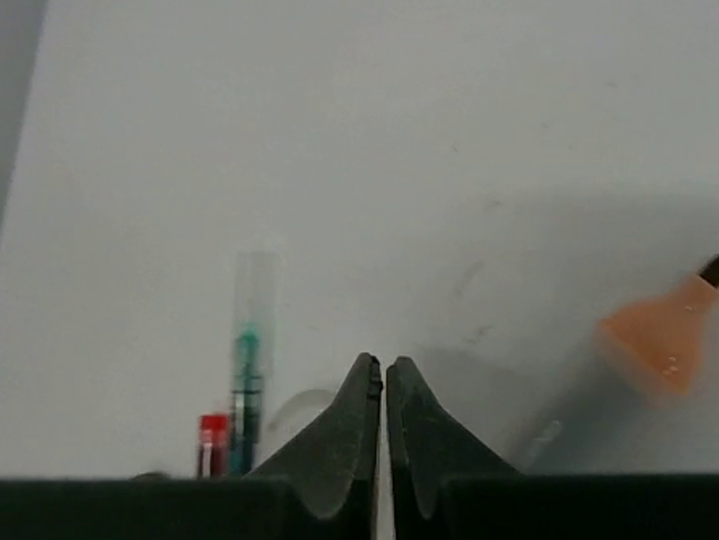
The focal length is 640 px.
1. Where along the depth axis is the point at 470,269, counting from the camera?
Around 17.4 centimeters.
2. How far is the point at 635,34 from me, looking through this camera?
It's roughly 15.2 centimeters from the lens.
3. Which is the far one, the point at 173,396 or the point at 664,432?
That would be the point at 173,396.
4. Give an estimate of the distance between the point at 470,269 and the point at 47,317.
It's about 25.7 centimeters.
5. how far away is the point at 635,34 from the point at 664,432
~9.5 centimeters
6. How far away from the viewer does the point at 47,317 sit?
34.0 centimeters, roughly.
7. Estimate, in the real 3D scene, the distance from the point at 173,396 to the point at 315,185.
roughly 10.5 centimeters
